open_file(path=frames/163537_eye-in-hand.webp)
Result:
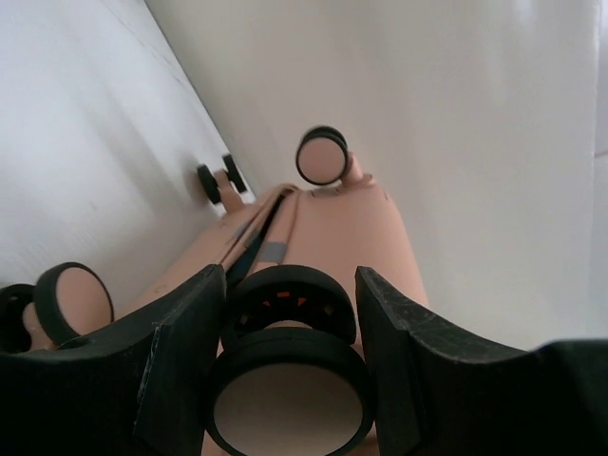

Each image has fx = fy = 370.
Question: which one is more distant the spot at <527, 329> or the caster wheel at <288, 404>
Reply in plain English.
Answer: For the spot at <527, 329> versus the caster wheel at <288, 404>, the deeper object is the spot at <527, 329>.

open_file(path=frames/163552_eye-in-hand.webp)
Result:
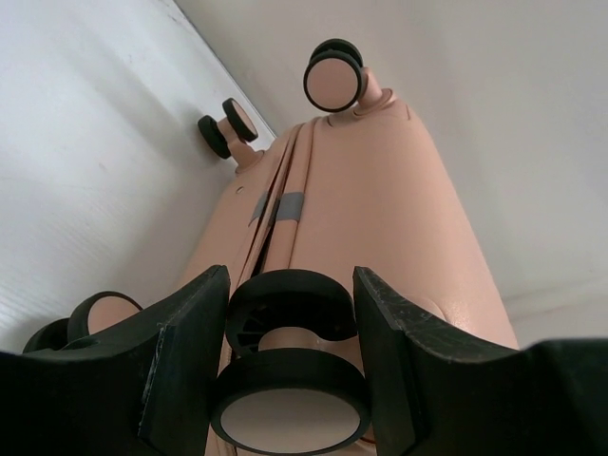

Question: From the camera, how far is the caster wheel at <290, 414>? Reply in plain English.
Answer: Measured from the camera, the caster wheel at <290, 414> is 12.0 centimeters away.

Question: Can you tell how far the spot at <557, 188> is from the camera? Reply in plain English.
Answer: The camera's distance to the spot at <557, 188> comes out to 68.2 centimeters.

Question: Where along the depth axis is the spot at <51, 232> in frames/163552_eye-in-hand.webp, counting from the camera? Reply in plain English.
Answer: Seen from the camera, the spot at <51, 232> in frames/163552_eye-in-hand.webp lies at a depth of 25.2 centimeters.

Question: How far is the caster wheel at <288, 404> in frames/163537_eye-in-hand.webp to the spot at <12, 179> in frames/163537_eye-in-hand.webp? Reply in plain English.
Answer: Measured point to point, the caster wheel at <288, 404> in frames/163537_eye-in-hand.webp and the spot at <12, 179> in frames/163537_eye-in-hand.webp are 25.8 centimeters apart.

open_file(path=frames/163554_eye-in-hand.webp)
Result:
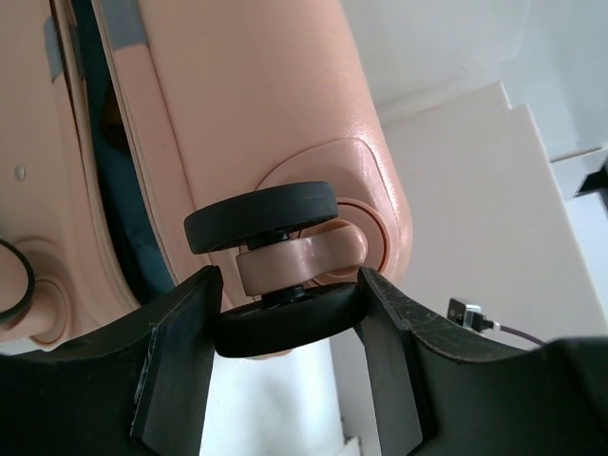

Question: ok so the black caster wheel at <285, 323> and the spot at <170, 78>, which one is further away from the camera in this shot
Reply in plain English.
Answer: Comparing how far the black caster wheel at <285, 323> and the spot at <170, 78> are from the camera, the farther is the spot at <170, 78>.

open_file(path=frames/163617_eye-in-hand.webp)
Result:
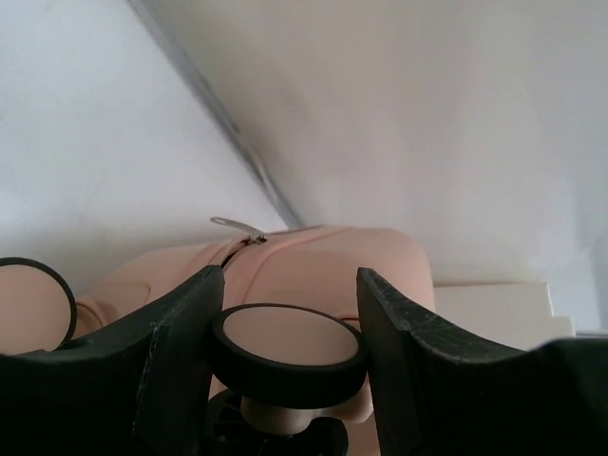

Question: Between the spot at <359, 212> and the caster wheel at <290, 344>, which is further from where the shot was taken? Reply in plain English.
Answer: Of the caster wheel at <290, 344> and the spot at <359, 212>, the one with the larger depth is the spot at <359, 212>.

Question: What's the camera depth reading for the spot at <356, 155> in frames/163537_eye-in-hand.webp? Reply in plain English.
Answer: The spot at <356, 155> in frames/163537_eye-in-hand.webp appears at a camera distance of 62.0 centimeters.

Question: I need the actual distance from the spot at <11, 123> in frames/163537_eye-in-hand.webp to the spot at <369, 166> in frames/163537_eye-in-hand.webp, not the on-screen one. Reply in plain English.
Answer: The spot at <11, 123> in frames/163537_eye-in-hand.webp and the spot at <369, 166> in frames/163537_eye-in-hand.webp sit about 48.6 centimeters from each other.

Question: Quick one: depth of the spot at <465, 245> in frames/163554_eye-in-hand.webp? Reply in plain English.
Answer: The range from the camera to the spot at <465, 245> in frames/163554_eye-in-hand.webp is 83.8 centimeters.

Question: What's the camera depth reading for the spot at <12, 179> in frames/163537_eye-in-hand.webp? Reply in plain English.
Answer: Along the camera's viewing axis, the spot at <12, 179> in frames/163537_eye-in-hand.webp is 25.1 centimeters out.

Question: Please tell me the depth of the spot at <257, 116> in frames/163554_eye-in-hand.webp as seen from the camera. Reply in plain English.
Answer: Measured from the camera, the spot at <257, 116> in frames/163554_eye-in-hand.webp is 17.7 centimeters away.

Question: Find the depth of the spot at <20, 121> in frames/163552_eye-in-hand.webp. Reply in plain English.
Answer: Seen from the camera, the spot at <20, 121> in frames/163552_eye-in-hand.webp lies at a depth of 25.9 centimeters.

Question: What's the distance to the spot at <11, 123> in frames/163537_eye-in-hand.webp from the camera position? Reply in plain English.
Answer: The image puts the spot at <11, 123> in frames/163537_eye-in-hand.webp at a depth of 26.2 centimeters.

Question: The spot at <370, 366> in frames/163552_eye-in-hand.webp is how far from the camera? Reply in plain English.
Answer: In camera coordinates, the spot at <370, 366> in frames/163552_eye-in-hand.webp has a depth of 11.4 centimeters.

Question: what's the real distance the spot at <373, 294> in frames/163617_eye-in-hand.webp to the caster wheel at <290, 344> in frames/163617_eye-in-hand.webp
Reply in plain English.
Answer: A string stretched from the spot at <373, 294> in frames/163617_eye-in-hand.webp to the caster wheel at <290, 344> in frames/163617_eye-in-hand.webp would measure 2.9 centimeters.

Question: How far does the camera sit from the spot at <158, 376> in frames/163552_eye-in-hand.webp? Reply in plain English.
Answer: The spot at <158, 376> in frames/163552_eye-in-hand.webp lies at roughly 7.8 centimeters from the camera.

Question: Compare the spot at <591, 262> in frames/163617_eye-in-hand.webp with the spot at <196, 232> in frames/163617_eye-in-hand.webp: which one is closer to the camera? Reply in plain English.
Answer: Comparing the spot at <591, 262> in frames/163617_eye-in-hand.webp and the spot at <196, 232> in frames/163617_eye-in-hand.webp, the smaller distance from the camera belongs to the spot at <196, 232> in frames/163617_eye-in-hand.webp.

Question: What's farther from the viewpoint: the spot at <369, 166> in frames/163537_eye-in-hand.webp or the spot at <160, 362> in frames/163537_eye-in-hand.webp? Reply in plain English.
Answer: From the camera's viewpoint, the farther of the spot at <369, 166> in frames/163537_eye-in-hand.webp and the spot at <160, 362> in frames/163537_eye-in-hand.webp is the spot at <369, 166> in frames/163537_eye-in-hand.webp.

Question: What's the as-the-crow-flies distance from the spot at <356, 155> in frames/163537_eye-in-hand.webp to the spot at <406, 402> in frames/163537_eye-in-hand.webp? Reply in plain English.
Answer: In the real scene, the spot at <356, 155> in frames/163537_eye-in-hand.webp and the spot at <406, 402> in frames/163537_eye-in-hand.webp are separated by 57.1 centimeters, point to point.

